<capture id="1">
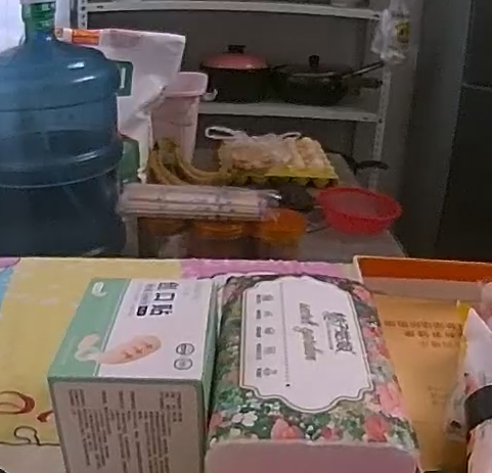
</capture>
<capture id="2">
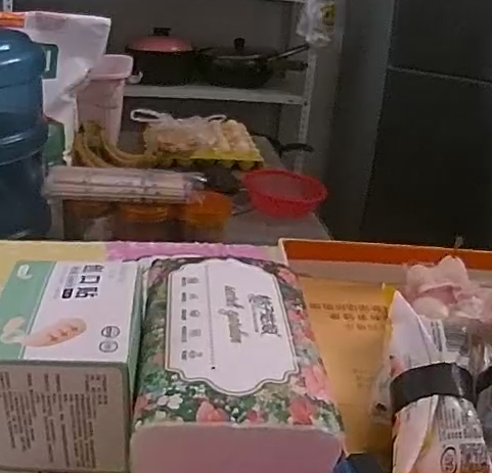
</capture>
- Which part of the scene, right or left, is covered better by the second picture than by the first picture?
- right
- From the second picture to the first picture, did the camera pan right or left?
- left
